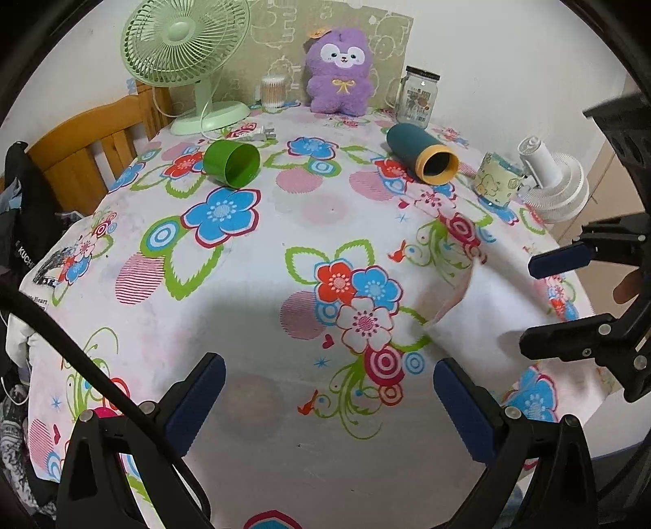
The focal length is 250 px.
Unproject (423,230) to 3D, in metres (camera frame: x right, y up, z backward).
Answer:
(0.099, 0.055, -0.241)

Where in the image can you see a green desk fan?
(187, 53)

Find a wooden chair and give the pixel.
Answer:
(102, 134)

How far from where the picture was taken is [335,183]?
273mm

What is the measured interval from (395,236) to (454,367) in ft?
0.523

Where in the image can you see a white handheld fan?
(553, 183)

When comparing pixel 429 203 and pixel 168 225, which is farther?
pixel 429 203

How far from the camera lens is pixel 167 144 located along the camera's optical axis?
13.24 inches

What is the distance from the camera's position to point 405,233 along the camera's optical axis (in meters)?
0.236

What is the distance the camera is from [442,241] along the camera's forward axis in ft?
0.777

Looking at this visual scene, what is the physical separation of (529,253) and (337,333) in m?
0.281

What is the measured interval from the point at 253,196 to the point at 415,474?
0.940ft

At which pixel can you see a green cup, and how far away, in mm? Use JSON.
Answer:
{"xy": [233, 164], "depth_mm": 258}

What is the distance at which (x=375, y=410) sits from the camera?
5.61 inches

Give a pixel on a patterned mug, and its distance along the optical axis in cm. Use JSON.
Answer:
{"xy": [499, 181], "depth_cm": 26.5}

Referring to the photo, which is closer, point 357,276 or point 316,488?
point 316,488

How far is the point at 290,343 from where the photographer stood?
0.538 feet

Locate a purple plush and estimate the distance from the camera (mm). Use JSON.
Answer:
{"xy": [340, 71], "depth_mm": 365}

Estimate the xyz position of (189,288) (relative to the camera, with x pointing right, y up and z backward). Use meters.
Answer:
(-0.111, -0.003, -0.180)

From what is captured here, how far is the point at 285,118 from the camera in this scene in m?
0.407

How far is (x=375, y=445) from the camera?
129 mm

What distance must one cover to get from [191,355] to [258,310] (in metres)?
0.059

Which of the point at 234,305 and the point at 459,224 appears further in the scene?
the point at 459,224
